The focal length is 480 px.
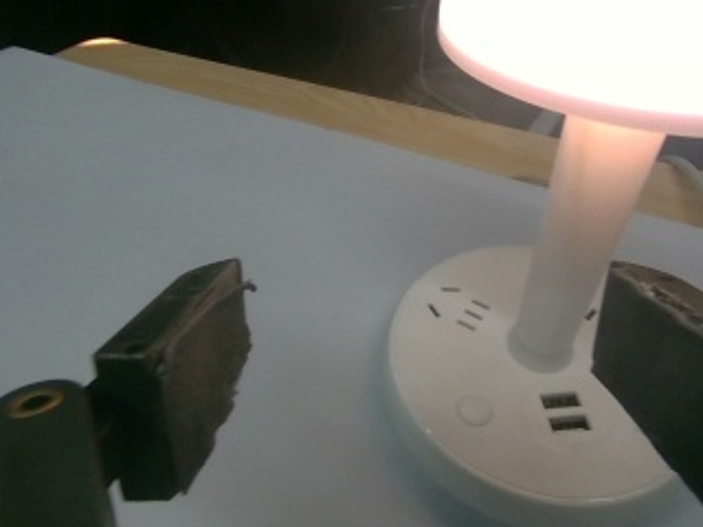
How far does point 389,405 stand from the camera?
0.180 metres

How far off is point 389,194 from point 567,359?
0.161 metres

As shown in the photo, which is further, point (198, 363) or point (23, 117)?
point (23, 117)

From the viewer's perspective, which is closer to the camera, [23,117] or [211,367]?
[211,367]

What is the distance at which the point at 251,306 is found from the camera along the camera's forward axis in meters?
0.243

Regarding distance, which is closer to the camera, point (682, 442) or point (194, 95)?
point (682, 442)

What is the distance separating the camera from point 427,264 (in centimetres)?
25.7

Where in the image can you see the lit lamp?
(556, 264)

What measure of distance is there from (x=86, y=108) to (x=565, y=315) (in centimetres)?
41.2

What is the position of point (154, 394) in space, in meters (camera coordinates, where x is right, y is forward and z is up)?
(-0.027, 0.067, -0.018)

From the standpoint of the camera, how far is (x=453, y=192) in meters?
0.300

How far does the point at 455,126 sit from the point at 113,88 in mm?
301

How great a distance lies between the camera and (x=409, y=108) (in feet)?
1.373

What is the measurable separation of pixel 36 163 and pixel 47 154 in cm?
1.2

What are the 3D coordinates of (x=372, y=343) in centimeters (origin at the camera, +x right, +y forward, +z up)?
(1.0, 22.2, -3.7)

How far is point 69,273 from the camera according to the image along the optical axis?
0.267m

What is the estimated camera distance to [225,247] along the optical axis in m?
0.275

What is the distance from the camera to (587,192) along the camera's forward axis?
120 millimetres
